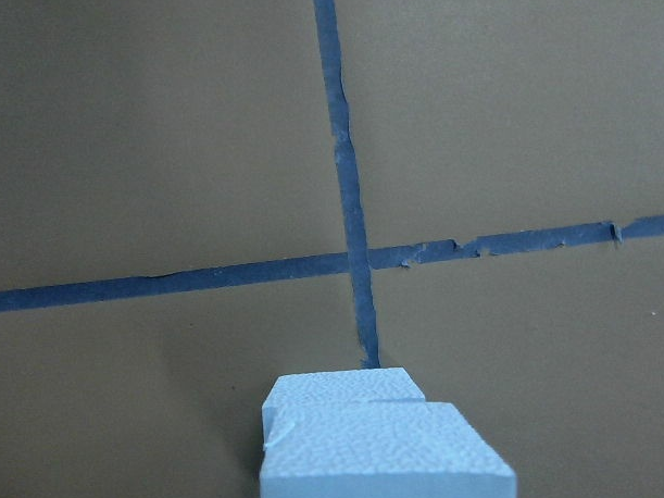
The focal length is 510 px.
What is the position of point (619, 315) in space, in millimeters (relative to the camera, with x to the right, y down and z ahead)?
(139, 32, 241)

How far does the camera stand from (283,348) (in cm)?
23.8

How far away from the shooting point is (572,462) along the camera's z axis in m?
0.238

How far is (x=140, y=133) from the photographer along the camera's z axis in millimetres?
241

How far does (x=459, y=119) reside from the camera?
24.4 cm

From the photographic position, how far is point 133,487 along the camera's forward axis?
0.235 metres

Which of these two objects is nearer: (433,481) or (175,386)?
(433,481)

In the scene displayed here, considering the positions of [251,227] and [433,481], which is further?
[251,227]

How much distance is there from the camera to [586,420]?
23.9 centimetres

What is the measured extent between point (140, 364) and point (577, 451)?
0.692 ft

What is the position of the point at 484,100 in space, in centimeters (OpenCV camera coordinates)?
(7.4, -7.2, 24.4)

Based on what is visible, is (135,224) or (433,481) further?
(135,224)

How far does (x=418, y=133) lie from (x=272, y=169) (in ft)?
0.237

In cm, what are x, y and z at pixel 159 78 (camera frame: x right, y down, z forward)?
(-8.2, -8.1, 24.2)

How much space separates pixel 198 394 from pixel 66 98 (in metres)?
0.153

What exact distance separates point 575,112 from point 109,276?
0.775 feet

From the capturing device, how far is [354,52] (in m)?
0.244

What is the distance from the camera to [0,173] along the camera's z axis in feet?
0.783

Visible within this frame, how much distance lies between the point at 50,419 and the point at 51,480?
0.028 m

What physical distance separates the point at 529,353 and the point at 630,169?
0.337 ft

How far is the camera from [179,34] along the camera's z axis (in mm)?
243
